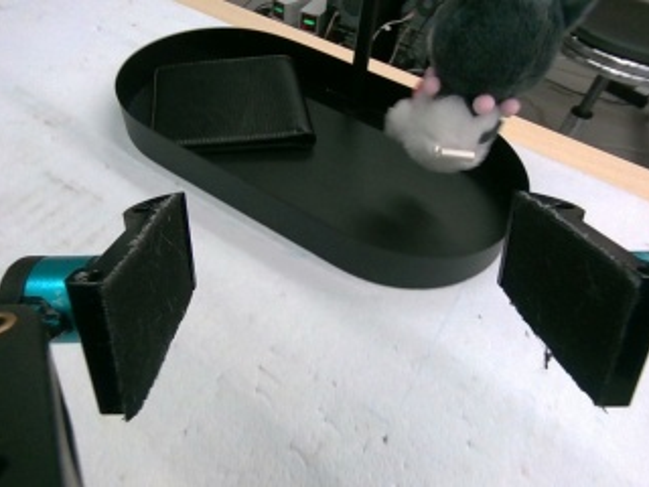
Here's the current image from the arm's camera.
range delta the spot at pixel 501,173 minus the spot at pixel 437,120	6.3 cm.
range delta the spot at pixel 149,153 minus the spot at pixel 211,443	10.5 cm.
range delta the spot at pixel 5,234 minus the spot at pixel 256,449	5.8 cm.
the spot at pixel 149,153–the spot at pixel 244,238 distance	9.5 cm.
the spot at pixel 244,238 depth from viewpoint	25.8 cm.
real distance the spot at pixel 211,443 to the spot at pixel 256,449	1.9 cm.
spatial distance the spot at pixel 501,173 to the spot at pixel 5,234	30.8 cm.
